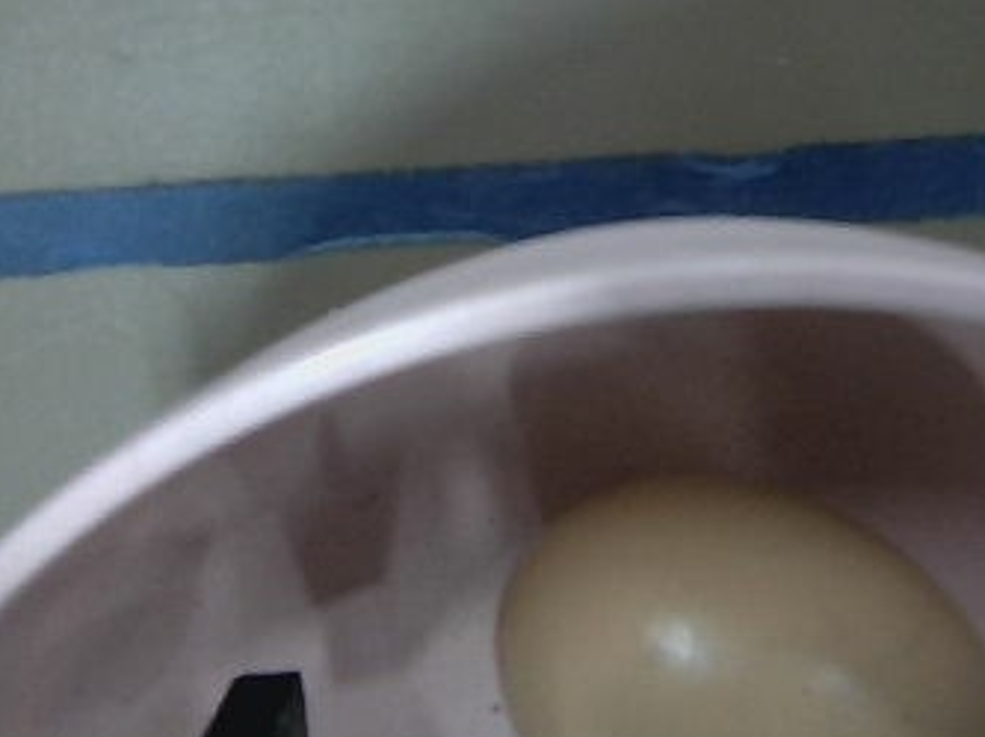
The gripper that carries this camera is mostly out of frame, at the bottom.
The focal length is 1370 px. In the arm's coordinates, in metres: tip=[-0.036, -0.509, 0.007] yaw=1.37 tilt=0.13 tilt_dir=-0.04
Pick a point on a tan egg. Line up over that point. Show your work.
Tan egg: at (764, 700)
Where the gripper would land: (703, 707)
Gap right in the picture: about 0.004 m
Gap up in the picture: about 0.015 m
Picture right, in the arm's axes = (cos(yaw), sin(yaw)) = (cos(1.37), sin(1.37)) = (0.199, 0.980)
Picture up, in the arm's axes = (-sin(yaw), cos(yaw)) = (-0.980, 0.199)
Move = gap right * picture right + gap up * picture up = 0.004 * (0.199, 0.980) + 0.015 * (-0.980, 0.199) = (-0.014, 0.007) m
Goal = tip + move = (-0.036, -0.509) + (-0.014, 0.007) = (-0.050, -0.502) m
Length of the move = sqrt((-0.014)^2 + 0.007^2) = 0.016 m
Lined up already (within 0.02 m)? 0.016 < 0.02, so yes
